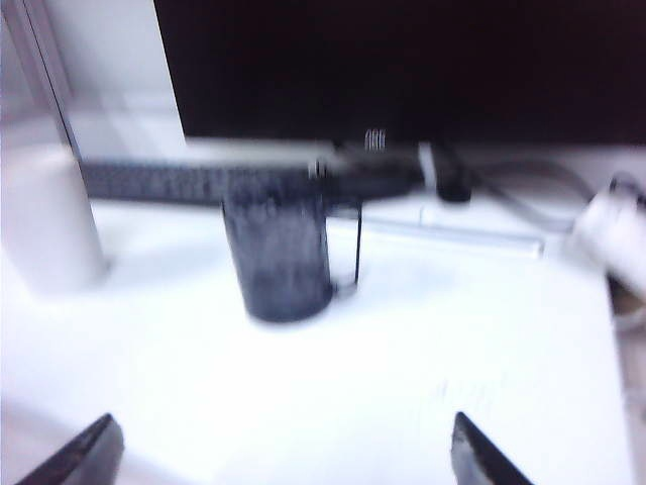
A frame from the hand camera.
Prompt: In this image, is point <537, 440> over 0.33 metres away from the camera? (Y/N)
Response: N.

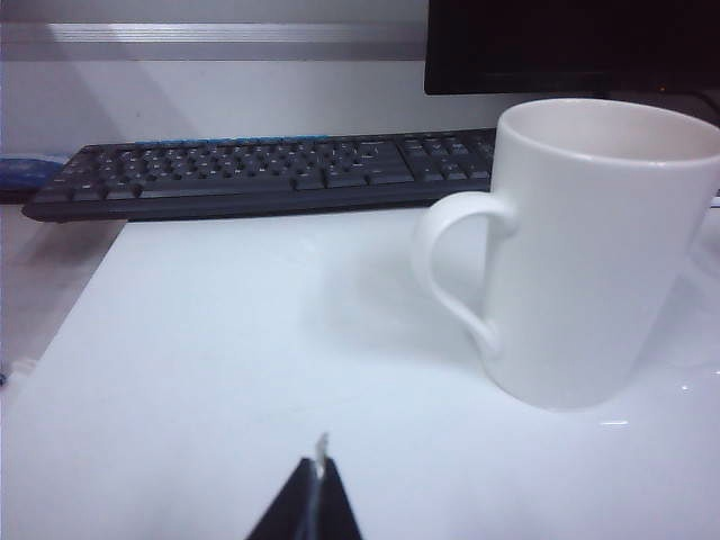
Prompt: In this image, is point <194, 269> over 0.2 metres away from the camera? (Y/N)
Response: Y.

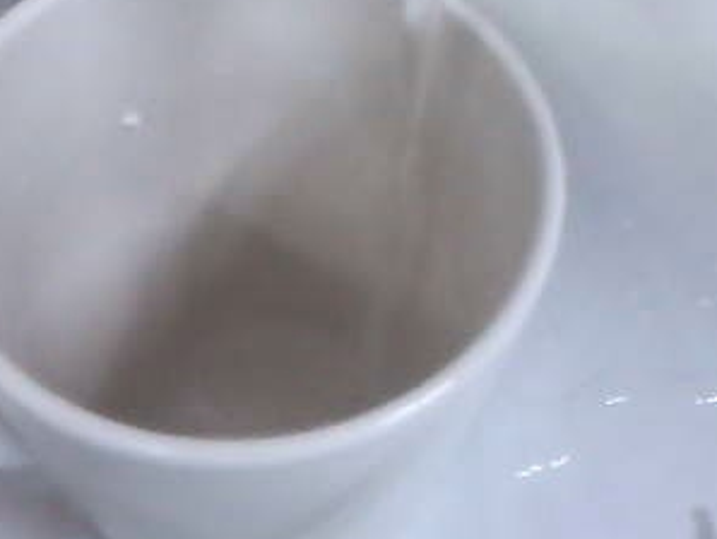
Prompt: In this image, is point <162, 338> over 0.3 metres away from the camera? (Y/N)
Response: N.

